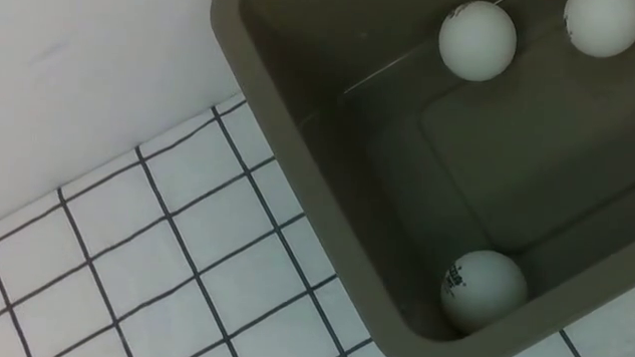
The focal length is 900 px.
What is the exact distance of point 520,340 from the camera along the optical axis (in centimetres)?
32.8

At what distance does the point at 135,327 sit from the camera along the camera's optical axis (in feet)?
1.560

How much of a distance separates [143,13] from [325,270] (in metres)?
0.150

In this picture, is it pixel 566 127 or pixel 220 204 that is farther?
pixel 220 204

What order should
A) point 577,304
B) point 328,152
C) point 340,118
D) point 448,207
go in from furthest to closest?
1. point 340,118
2. point 448,207
3. point 328,152
4. point 577,304

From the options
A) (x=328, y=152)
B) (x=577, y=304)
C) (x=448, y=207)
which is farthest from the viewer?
(x=448, y=207)

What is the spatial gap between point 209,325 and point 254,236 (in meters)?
0.051

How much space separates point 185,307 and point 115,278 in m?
0.044

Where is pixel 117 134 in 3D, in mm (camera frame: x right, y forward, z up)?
(-106, 510, 23)

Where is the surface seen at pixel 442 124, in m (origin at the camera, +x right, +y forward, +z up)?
(0.066, 0.477, 0.029)

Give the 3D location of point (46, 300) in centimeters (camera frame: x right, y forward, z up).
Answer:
(-14.1, 49.8, -6.5)

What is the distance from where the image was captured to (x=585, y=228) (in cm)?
42.8

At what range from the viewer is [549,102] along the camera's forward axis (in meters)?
0.465

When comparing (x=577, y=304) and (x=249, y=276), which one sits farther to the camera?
(x=249, y=276)

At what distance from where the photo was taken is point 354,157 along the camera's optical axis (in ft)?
1.556

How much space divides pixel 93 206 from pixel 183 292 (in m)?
0.078

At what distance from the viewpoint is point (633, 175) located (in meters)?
0.433

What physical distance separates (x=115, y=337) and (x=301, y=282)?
0.327 ft

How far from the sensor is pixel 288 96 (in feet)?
1.368

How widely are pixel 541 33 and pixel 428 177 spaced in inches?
4.01

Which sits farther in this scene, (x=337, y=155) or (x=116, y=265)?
(x=116, y=265)

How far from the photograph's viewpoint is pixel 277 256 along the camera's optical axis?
47.0 centimetres

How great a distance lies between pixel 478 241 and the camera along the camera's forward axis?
44.1cm
